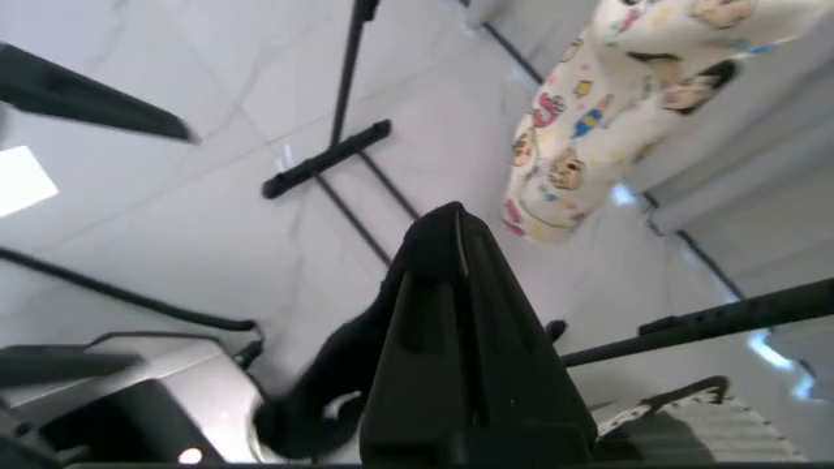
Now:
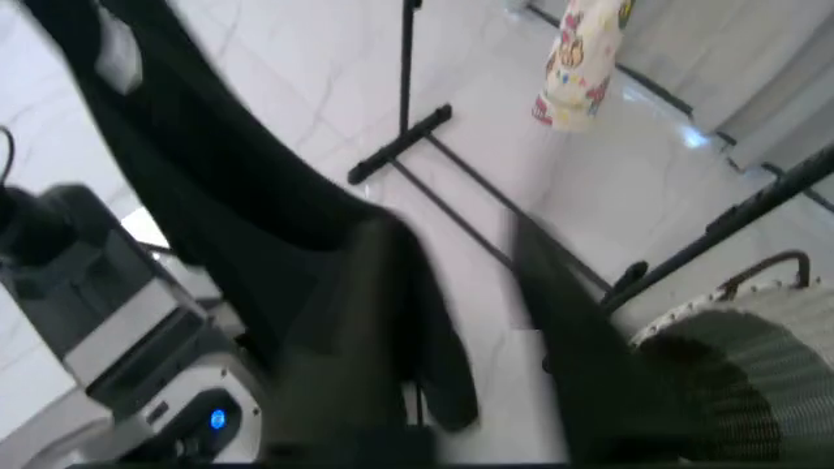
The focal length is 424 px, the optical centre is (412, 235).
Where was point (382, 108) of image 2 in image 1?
[313, 111]
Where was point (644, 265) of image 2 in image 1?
[563, 324]
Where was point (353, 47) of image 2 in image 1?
[290, 31]
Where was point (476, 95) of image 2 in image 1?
[419, 114]
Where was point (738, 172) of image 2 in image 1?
[656, 235]
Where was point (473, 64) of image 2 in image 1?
[421, 78]
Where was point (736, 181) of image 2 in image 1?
[654, 245]
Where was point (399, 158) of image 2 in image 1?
[325, 174]
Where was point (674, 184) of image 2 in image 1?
[599, 241]
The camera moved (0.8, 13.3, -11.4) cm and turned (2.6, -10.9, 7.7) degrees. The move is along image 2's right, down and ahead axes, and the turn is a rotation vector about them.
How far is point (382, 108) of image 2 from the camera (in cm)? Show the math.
Match in image 1: (313, 111)
Lens distortion: small
With the camera's turn undone = (313, 111) rotated by (-2.6, 10.9, -7.7) degrees = (382, 143)
Disparity in y = 143 - 108 = 35 px
Pixels from centre = 143 - 235 = -92 px
Depth = (focal length · move down - pixels from centre · move ahead) / disparity = (424 · 13.3 - (-92) · (-11.4)) / 35 = (5639.2 - 1048.8) / 35 = 4590.4 / 35 = 131.2 cm
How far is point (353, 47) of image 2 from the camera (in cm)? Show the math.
Match in image 1: (290, 31)
Lens distortion: small
With the camera's turn undone = (290, 31) rotated by (-2.6, 10.9, -7.7) degrees = (352, 73)
Disparity in y = 73 - 47 = 26 px
Pixels from centre = 73 - 235 = -162 px
Depth = (focal length · move down - pixels from centre · move ahead) / disparity = (424 · 13.3 - (-162) · (-11.4)) / 26 = (5639.2 - 1846.8) / 26 = 3792.4 / 26 = 145.9 cm
